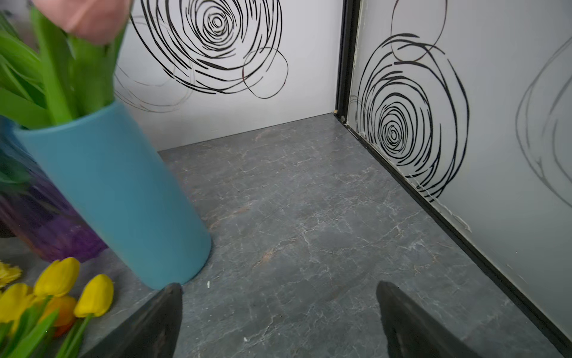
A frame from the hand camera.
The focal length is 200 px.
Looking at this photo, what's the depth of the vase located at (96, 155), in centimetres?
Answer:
15.7 centimetres from the camera.
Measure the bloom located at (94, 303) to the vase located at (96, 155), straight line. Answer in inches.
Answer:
That's roughly 7.9 inches.
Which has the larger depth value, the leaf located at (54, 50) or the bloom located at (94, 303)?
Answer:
I'd go with the bloom.
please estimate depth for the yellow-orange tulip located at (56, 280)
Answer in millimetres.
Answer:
About 254 millimetres.
